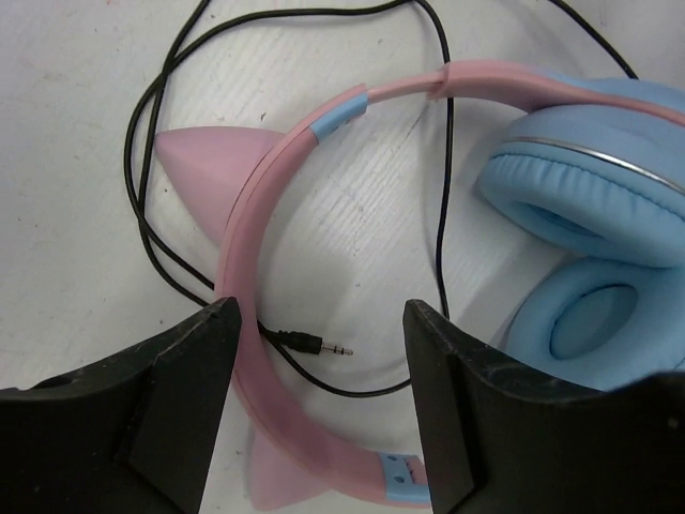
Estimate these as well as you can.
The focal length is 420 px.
With 0.9 cm more along my pointing direction, would I still be short of the padded light-blue ear cups at column 599, row 203? Yep
How far laterally do the gripper fingers have to travel to be aligned with the padded light-blue ear cups at column 599, row 203 (centimetres)? 9.3 right
Does the pink headband at column 257, row 203 appear on the right-hand side relative to the gripper? Nope
How far must the fingertips go to be at the bare plug at column 321, row 346 (centimetres)? Leave out the unit. 4.6
